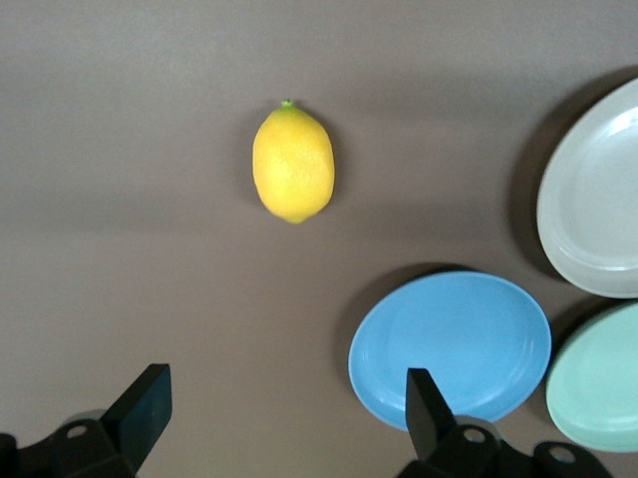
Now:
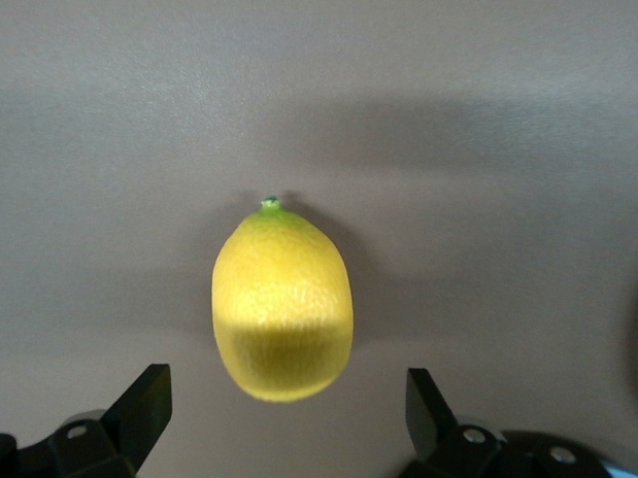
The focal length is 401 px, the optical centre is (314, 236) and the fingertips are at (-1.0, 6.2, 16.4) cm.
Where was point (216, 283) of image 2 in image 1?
[256, 147]
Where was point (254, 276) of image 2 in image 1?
[279, 139]
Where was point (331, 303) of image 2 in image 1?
[321, 156]
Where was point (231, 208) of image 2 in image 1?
[260, 110]
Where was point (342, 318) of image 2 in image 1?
[327, 165]
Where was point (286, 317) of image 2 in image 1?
[296, 163]
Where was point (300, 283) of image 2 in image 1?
[304, 143]
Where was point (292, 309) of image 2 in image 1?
[299, 158]
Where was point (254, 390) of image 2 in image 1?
[277, 211]
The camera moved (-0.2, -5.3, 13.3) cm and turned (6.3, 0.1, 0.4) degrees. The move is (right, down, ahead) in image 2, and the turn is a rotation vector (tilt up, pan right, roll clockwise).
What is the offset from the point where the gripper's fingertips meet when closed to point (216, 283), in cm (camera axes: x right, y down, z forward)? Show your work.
Same point in image 1: (256, 147)
Lens distortion: small
With the camera's turn undone = (256, 147) rotated by (-6.3, -0.1, -0.4) degrees = (256, 193)
Parallax in y = 193 - 283 = -90 px
Pixels from centre = 193 - 236 = -43 px
Depth = (focal length * move down - pixels from centre * move ahead) / parallax = (401 * (-5.3) - (-43) * 13.3) / (-90) = (-2125.3 - (-571.9)) / (-90) = -1553.4 / (-90) = 17.3 cm
Right of the camera = (x - centre x) * depth / focal length = (216 - 314) * 17.3 / 401 = -4.2 cm
Down from the camera = (y - centre y) * depth / focal length = (283 - 236) * 17.3 / 401 = 2.0 cm
From the fingertips = (right, down, depth) - fingertips = (-4.2, 2.0, 17.3) - (-1.0, 6.2, 16.4) = (-3.2, -4.2, 0.9) cm
Between the fingers? no
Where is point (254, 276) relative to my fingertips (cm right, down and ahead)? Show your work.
Same point in image 1: (279, 139)
Lens distortion: small
With the camera's turn undone = (279, 139) rotated by (-6.3, -0.1, -0.4) degrees = (278, 185)
Parallax in y = 185 - 276 = -91 px
Pixels from centre = 185 - 236 = -51 px
Depth = (focal length * move down - pixels from centre * move ahead) / parallax = (401 * (-5.3) - (-51) * 13.3) / (-91) = (-2125.3 - (-678.3)) / (-91) = -1447 / (-91) = 15.9 cm
Right of the camera = (x - centre x) * depth / focal length = (254 - 314) * 15.9 / 401 = -2.4 cm
Down from the camera = (y - centre y) * depth / focal length = (276 - 236) * 15.9 / 401 = 1.6 cm
From the fingertips = (right, down, depth) - fingertips = (-2.4, 1.6, 15.9) - (-1.0, 6.2, 16.4) = (-1.4, -4.6, -0.5) cm
Between the fingers? no
